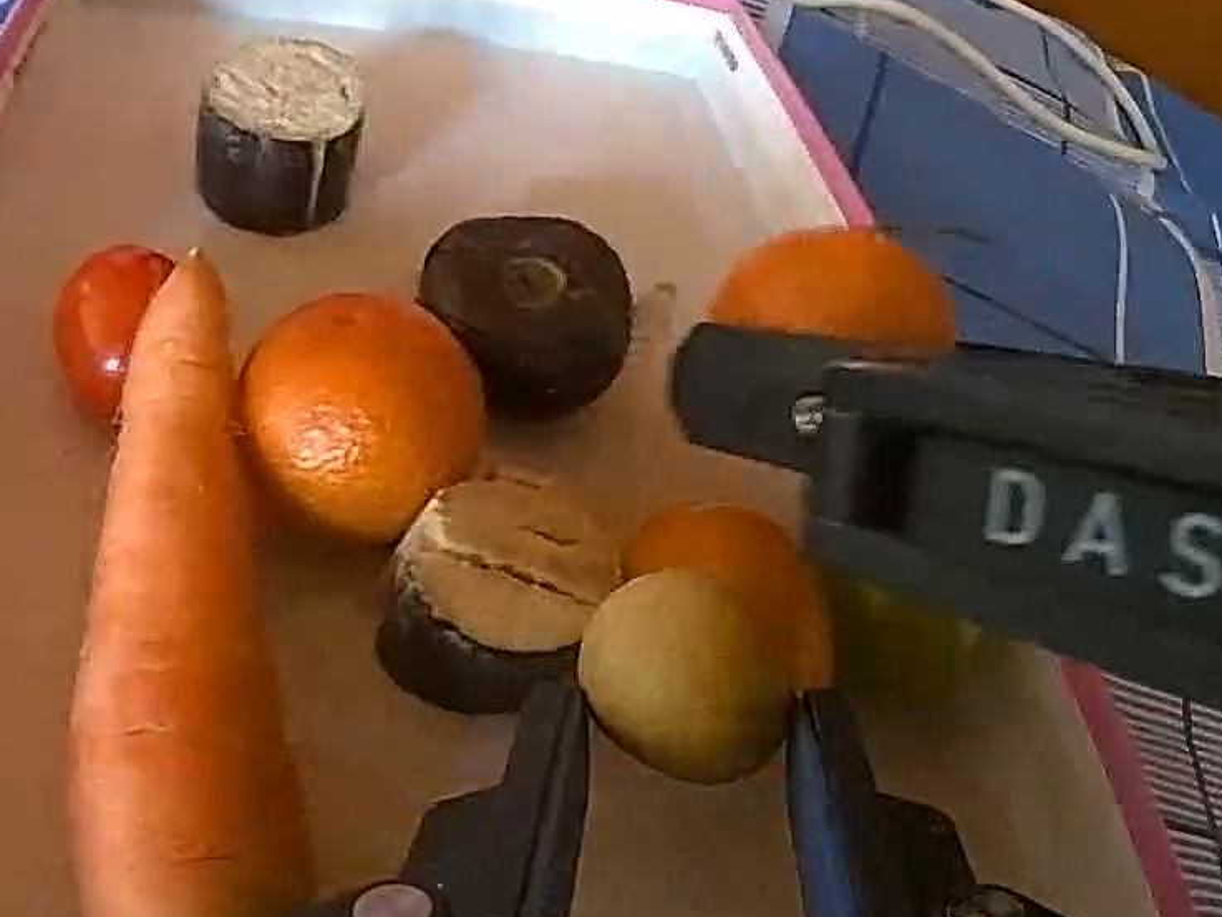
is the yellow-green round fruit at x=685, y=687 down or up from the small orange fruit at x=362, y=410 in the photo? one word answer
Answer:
Down.
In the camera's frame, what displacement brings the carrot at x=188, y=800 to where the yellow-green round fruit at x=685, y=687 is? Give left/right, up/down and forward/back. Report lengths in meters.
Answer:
Right: 0.054 meters; up: 0.012 meters; forward: 0.015 meters.
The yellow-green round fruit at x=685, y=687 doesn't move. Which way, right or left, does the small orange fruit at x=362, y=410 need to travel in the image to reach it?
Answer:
Right.
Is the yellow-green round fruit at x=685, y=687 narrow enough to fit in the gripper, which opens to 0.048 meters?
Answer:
Yes.
